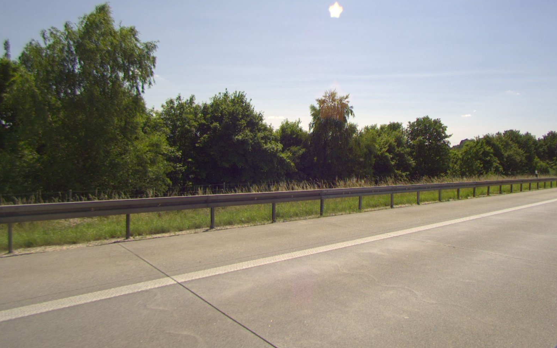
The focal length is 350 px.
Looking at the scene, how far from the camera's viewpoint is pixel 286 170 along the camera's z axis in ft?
123

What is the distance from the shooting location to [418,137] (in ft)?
172

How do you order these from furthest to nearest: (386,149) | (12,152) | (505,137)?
(505,137)
(386,149)
(12,152)

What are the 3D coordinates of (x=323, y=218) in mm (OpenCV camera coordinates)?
(1320, 1239, 10078)

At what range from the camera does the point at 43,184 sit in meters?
19.6

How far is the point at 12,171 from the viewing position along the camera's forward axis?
1958 centimetres

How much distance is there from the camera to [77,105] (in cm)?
1858

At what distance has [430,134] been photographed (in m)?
56.5

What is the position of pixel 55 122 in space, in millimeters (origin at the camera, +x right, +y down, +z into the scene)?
(-13830, -3091, 22240)

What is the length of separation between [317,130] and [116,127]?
22.8 m

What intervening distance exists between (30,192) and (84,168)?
288 cm

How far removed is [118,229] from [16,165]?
1530 cm

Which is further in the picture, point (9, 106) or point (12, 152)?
point (12, 152)

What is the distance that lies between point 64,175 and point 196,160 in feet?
45.1

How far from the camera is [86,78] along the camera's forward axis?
19074 millimetres

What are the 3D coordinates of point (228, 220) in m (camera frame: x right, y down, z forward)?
(-1.40, 1.25, 9.89)

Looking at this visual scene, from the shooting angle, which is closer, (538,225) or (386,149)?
(538,225)

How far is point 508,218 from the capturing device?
10.0 m

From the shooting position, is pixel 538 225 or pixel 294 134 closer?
pixel 538 225

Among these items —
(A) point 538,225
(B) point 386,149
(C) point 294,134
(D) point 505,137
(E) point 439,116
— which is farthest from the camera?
(D) point 505,137

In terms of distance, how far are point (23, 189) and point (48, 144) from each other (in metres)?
3.07

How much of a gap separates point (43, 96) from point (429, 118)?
50.6 metres

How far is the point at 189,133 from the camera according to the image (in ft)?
108
